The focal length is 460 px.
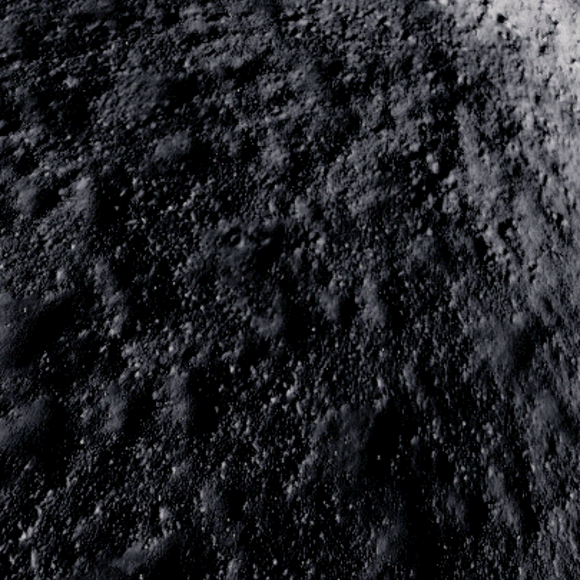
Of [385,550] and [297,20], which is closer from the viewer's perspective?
[385,550]

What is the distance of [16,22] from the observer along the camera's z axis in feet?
31.2

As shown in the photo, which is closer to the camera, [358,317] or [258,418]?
[258,418]

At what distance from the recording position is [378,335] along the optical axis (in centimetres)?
889

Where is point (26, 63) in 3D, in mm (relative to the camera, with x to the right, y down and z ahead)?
(-5305, -4568, 9167)

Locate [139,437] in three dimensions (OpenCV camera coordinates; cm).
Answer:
(-226, 222, 697)

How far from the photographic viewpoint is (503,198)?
12023 millimetres

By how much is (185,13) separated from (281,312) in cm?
804

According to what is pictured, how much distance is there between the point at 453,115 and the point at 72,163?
10.2 meters

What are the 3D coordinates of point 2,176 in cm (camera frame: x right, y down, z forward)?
(-508, -201, 809)

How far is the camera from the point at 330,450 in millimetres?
7656

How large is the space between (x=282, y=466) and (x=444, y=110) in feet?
35.1

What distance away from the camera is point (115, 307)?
7707 millimetres

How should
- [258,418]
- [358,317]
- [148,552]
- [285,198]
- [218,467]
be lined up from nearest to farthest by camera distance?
1. [148,552]
2. [218,467]
3. [258,418]
4. [358,317]
5. [285,198]

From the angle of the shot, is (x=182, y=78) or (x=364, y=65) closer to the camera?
(x=182, y=78)

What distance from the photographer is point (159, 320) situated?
7.82 m

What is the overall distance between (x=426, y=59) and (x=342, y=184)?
6.50 metres

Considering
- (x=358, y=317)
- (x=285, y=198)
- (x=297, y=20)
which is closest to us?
(x=358, y=317)

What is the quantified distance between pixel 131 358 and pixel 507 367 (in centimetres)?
734

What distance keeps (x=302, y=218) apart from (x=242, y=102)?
3.26 meters

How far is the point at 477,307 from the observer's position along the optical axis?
9.93 m

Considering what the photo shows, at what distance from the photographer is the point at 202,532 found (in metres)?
6.66

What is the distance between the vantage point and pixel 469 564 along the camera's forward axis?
7.43 m
